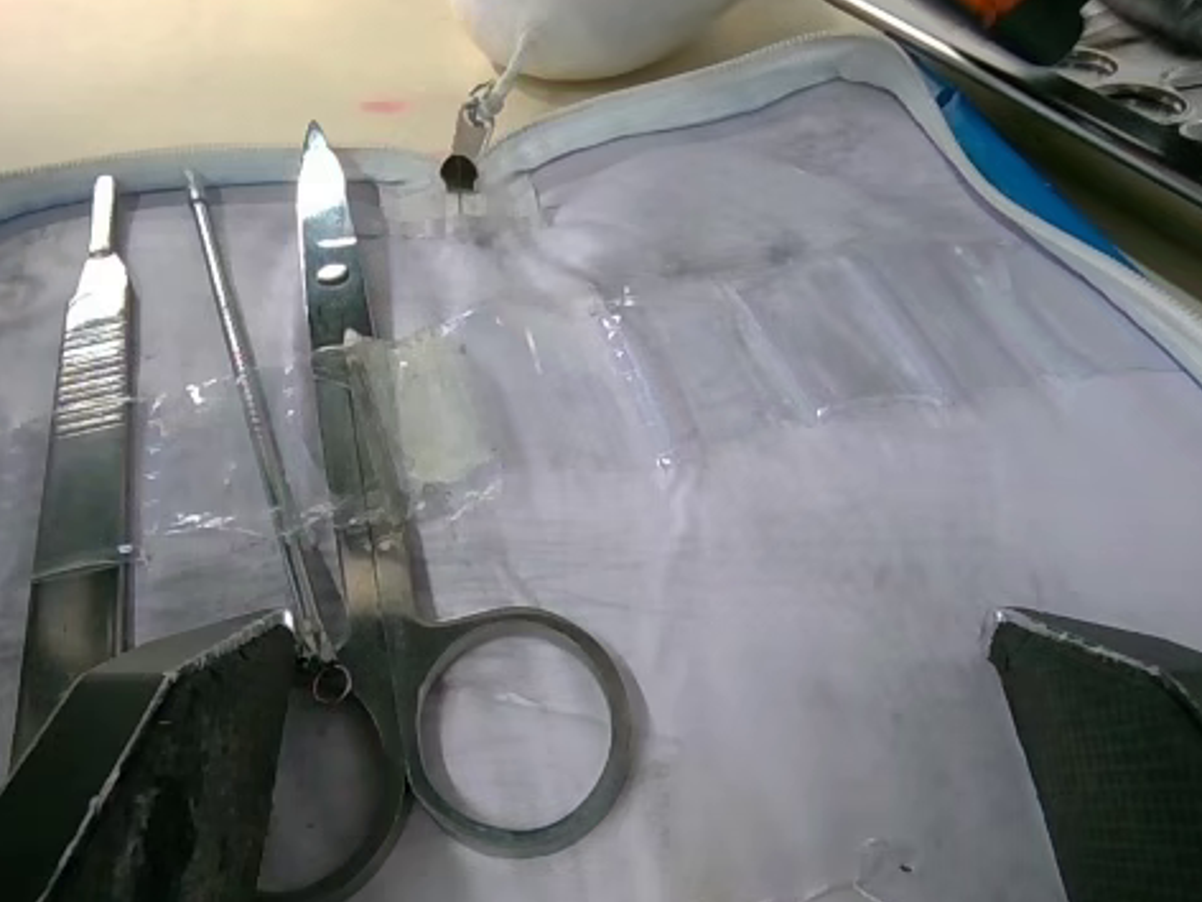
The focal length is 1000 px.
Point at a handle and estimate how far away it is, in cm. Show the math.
Location: (431, 648)
Endpoints: (403, 747), (633, 718)
Span in pixels = sqrt((633 - 403)^2 + (747 - 718)^2) = 232 px
Real span ≈ 2.3 cm
Distance from the camera = focal length * real span / span in pixels = 1000 * 2.3 / 232 = 9.9 cm
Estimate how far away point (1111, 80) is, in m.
0.19
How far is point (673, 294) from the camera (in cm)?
14.5
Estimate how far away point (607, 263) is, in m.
0.15
